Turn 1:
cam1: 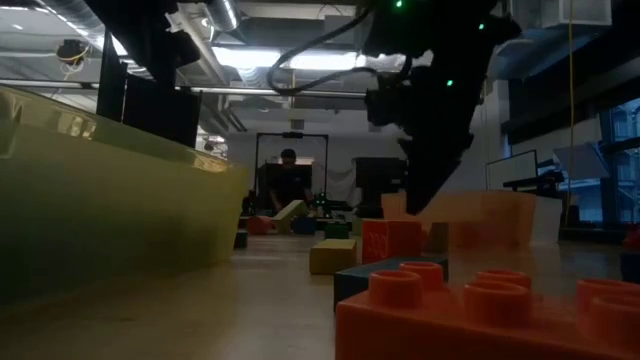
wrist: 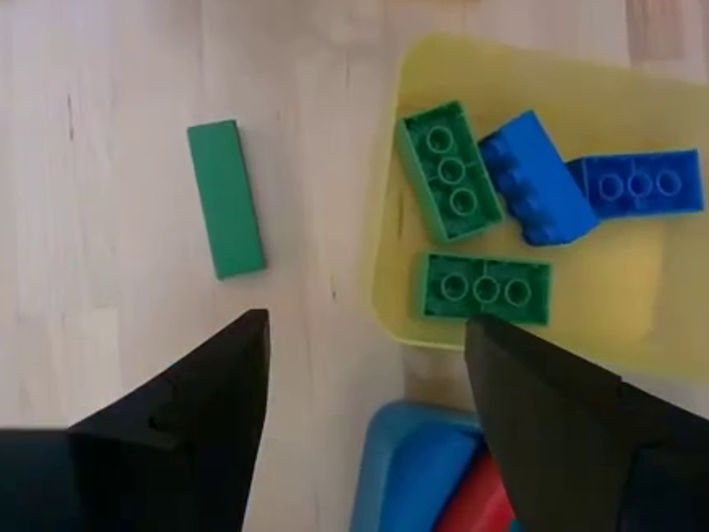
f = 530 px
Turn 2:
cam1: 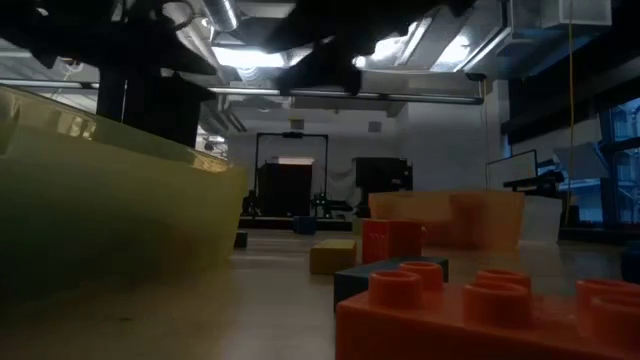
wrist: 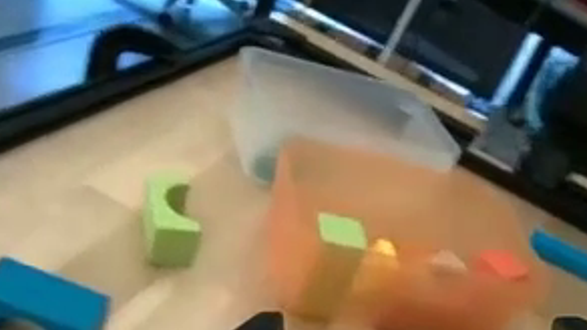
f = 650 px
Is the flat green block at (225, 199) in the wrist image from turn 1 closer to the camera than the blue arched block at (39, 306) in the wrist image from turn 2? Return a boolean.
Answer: true
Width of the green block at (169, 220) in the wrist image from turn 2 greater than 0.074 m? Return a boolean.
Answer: false
